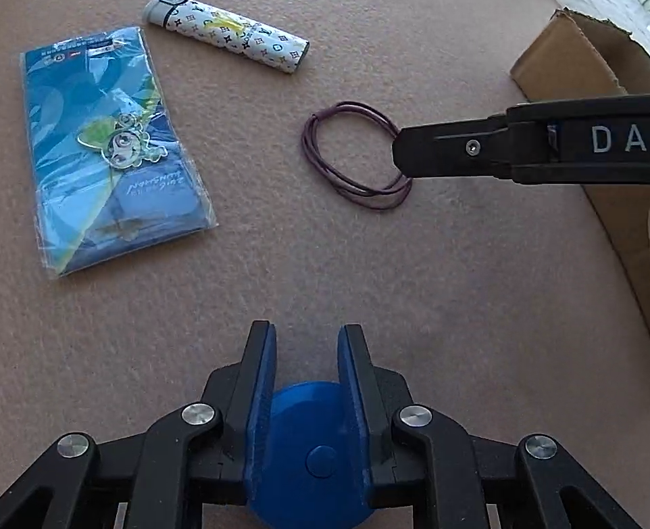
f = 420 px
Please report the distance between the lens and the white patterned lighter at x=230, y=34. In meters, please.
Close to 0.165 m.
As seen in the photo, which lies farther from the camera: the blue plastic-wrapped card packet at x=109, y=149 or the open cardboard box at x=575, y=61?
Probably the open cardboard box.
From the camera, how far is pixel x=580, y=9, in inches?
About 17.4 in from the camera.
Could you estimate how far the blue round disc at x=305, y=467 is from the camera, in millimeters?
Roughly 107 mm from the viewpoint.
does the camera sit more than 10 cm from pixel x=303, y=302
Yes.
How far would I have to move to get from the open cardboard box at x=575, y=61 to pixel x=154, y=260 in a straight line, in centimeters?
Estimated: 25.2 cm.
